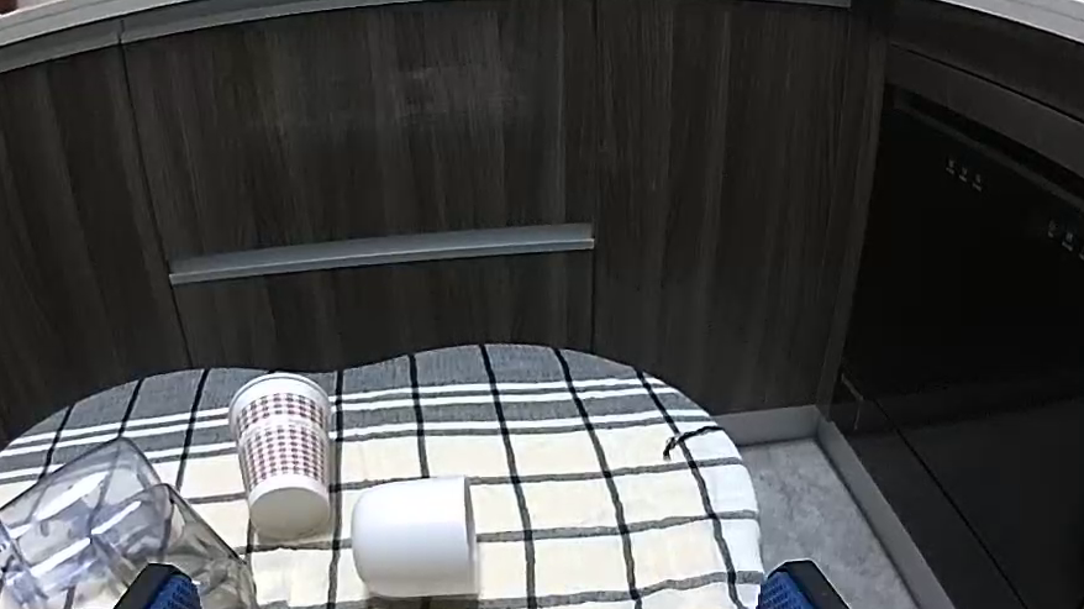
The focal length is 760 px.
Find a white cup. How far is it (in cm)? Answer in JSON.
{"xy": [415, 536], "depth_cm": 39.9}
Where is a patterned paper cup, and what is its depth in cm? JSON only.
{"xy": [285, 450], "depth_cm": 46.8}
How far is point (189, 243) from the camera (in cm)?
98.8
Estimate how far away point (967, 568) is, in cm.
78.4
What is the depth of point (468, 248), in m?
1.024
